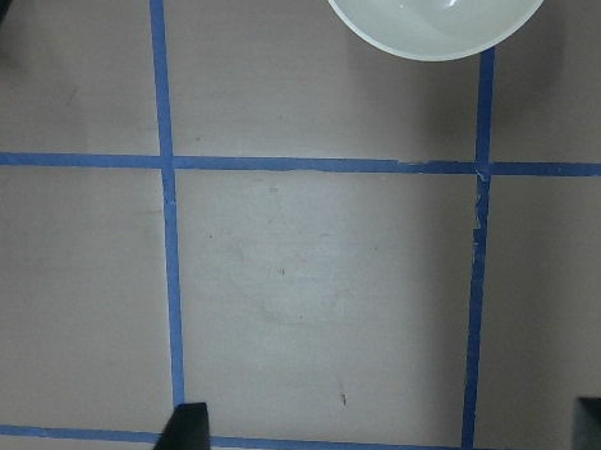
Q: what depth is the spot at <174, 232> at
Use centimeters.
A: Its depth is about 47.0cm.
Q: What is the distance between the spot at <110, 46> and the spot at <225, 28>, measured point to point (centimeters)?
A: Around 8.7cm, point to point.
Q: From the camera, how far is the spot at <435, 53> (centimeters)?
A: Its depth is about 35.6cm.
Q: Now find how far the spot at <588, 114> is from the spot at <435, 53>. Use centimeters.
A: 13.7cm or so.
